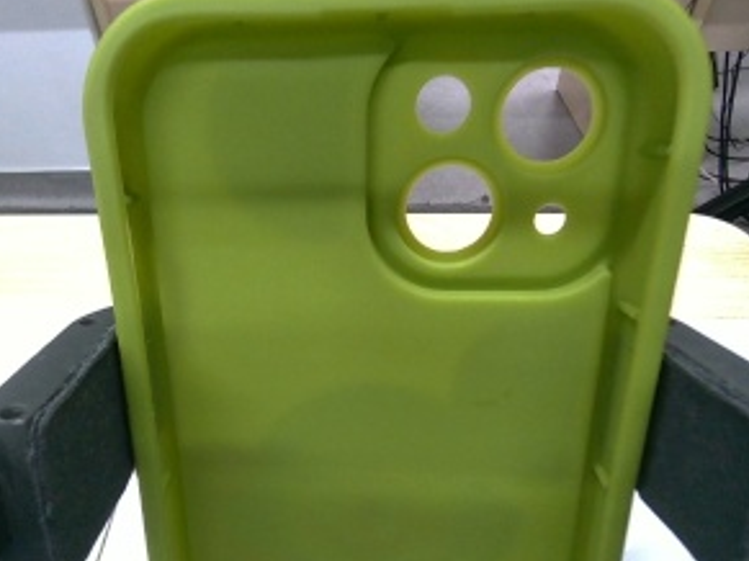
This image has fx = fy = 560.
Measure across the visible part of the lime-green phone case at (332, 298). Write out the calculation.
Real span ≈ 7.4 cm
Edges: (114, 298), (670, 298)
Span in the image = 670 - 114 = 556 px
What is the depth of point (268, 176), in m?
0.076
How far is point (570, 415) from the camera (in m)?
0.083
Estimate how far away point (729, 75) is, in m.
1.200
